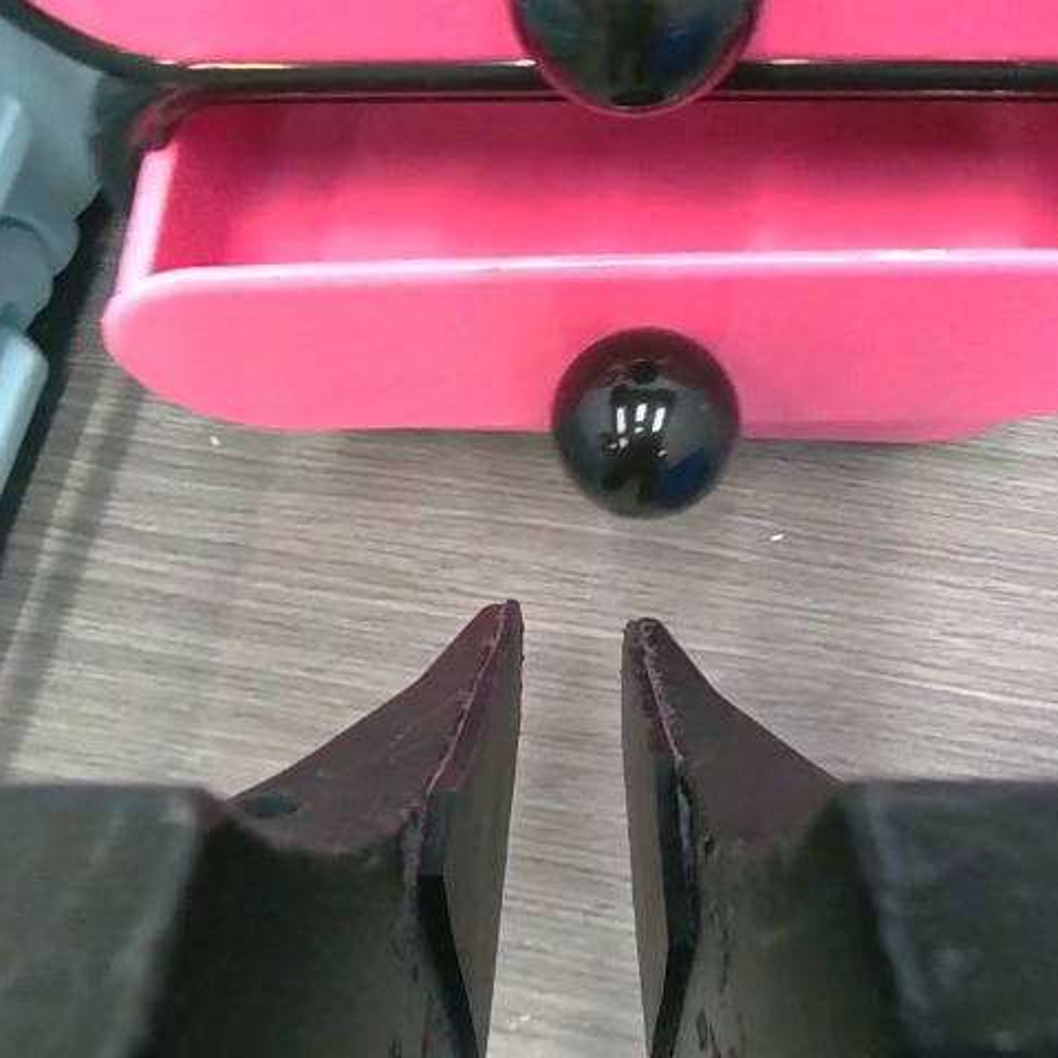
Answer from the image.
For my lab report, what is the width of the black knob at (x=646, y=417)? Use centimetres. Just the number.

3

